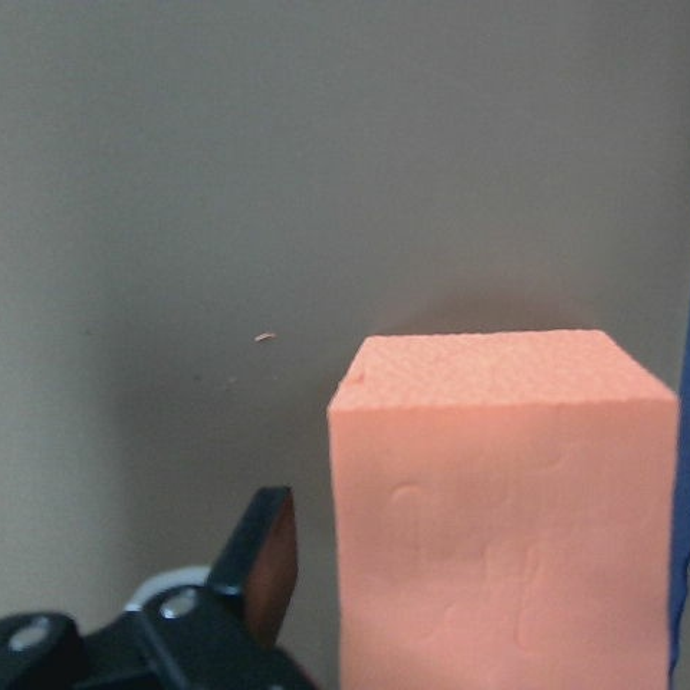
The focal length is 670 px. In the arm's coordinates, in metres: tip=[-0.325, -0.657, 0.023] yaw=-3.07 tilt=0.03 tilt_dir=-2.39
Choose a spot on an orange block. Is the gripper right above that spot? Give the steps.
Orange block: at (505, 460)
Going straight down, the gripper lands at: (493, 505)
Offset right in the picture ≈ -0.001 m
Offset up in the picture ≈ 0.028 m
Picture right, in the arm's axes = (cos(yaw), sin(yaw)) = (cos(-3.07), sin(-3.07)) = (-0.997, -0.072)
Picture up, in the arm's axes = (-sin(yaw), cos(yaw)) = (0.072, -0.997)
Move = offset right × picture right + offset up × picture up = -0.001 × (-0.997, -0.072) + 0.028 × (0.072, -0.997) = (0.003, -0.028) m
New position = tip + move = (-0.325, -0.657) + (0.003, -0.028) = (-0.322, -0.685) m
Distance to move = √(0.003² + (-0.028)²) = 0.028 m
Lined up (within 0.02 m)? 0.028 ≥ 0.02, so no
